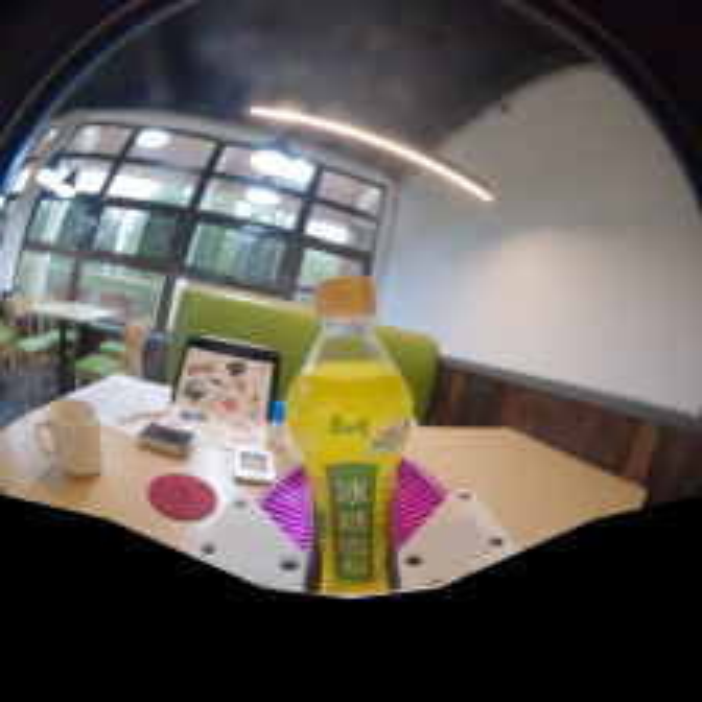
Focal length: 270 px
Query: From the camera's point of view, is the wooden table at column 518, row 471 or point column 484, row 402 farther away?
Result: Point column 484, row 402
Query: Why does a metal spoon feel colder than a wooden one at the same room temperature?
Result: Metal conducts heat away from your hand faster than wood does.
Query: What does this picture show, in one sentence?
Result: It shows a wide-angle view of a café-like room with a bottle of yellow drink close to the camera and a cluttered table behind it.
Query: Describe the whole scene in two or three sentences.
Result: A bottle of yellow drink with an orange cap stands up close in front of the camera, with a light wooden table behind it holding a mug, a round red mat, papers and a laptop covered in stickers. Beyond the table are a green bench seat, large dark-framed windows and a white wall with wood panelling along the bottom. More tables and chairs with green seats are on the left, and lights hang from the dark ceiling.
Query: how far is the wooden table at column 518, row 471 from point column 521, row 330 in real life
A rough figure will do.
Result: 800 millimetres
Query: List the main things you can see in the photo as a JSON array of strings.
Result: ["bottle of yellow drink", "mug", "round red mat", "laptop with stickers", "papers", "small blue-capped item", "small dark box-like object", "small white-framed object", "tables", "green bench seat", "chairs", "windows", "ceiling lights"]
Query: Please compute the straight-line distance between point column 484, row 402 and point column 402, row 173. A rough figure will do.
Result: 2919 millimetres
